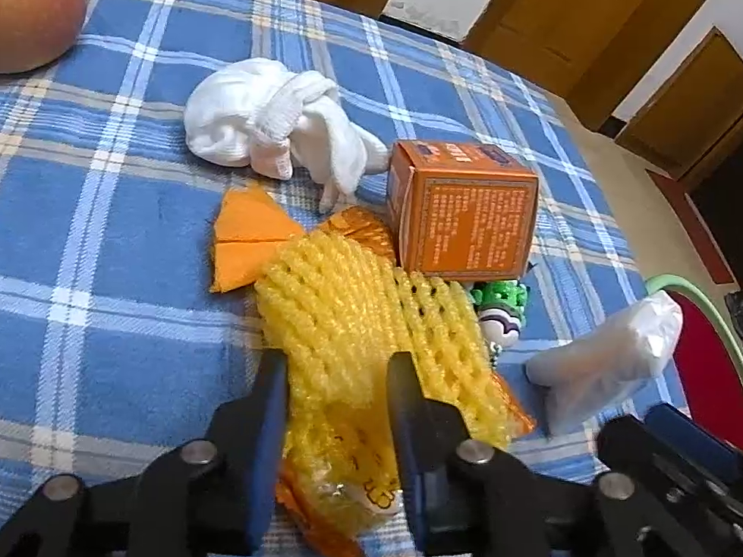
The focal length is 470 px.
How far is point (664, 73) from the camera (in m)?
1.817
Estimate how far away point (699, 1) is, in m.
1.445
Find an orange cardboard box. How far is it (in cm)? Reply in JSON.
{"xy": [461, 203], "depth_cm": 15.8}
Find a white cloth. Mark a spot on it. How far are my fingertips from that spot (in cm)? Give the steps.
Where the fingertips would meet: at (342, 366), depth ~ 13.1 cm
White cloth: at (271, 118), depth ~ 17.0 cm
Ahead = object depth - fingertip depth = 17.0 - 13.1 = 3.9 cm
Right of the fingertips ~ -2.7 cm
Down from the fingertips ~ -8.3 cm
Distance = sqrt(ahead**2 + right**2 + down**2) = sqrt(3.9**2 + (-2.7)**2 + (-8.3)**2) = 9.6 cm
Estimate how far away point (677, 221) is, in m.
2.000
